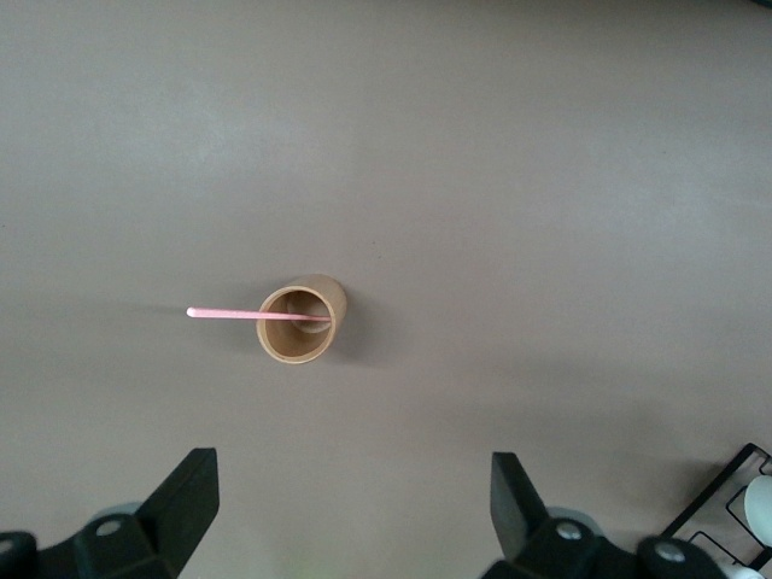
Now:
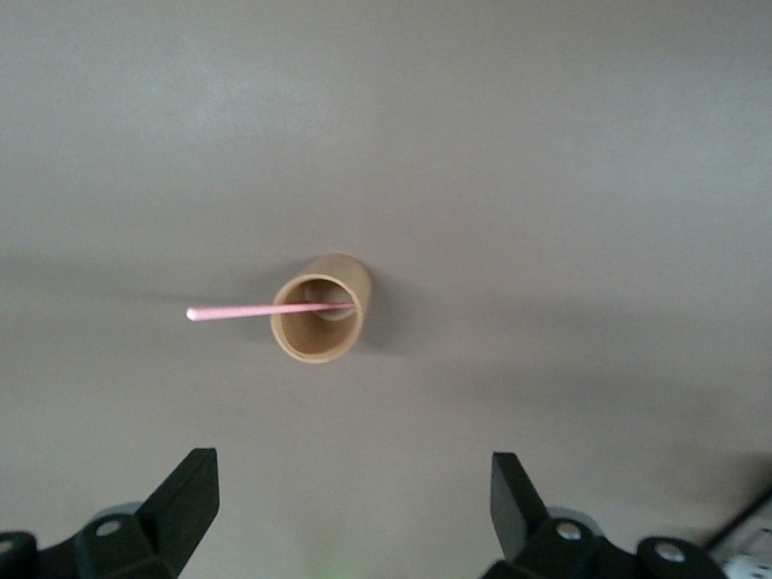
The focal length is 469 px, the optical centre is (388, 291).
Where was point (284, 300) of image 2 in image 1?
[268, 309]
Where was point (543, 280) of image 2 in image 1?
[498, 300]
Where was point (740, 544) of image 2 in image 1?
hidden
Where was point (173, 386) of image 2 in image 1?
[163, 392]
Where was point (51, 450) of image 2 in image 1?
[43, 452]
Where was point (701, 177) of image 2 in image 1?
[630, 215]
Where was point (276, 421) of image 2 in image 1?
[257, 426]
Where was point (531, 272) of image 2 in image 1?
[487, 293]
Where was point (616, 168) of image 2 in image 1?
[559, 205]
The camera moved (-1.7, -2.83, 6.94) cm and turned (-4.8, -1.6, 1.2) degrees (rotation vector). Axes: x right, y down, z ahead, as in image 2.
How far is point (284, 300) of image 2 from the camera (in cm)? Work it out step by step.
Same point in image 1: (268, 309)
Lens distortion: small
Without the rotation = (268, 309) rotated by (4.8, 1.6, -1.2) degrees = (282, 272)
Shift in y = 272 - 300 = -28 px
Pixels from centre = 272 - 291 = -19 px
Depth = (focal length * move down - pixels from centre * move ahead) / shift = (469 * (-2.83) - (-19) * 6.94) / (-28) = (-1327.27 - (-131.86)) / (-28) = -1195.41 / (-28) = 42.7 cm
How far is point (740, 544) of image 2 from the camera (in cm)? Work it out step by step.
Same point in image 1: hidden, so can't triangulate
Depth ~ 58.1 cm
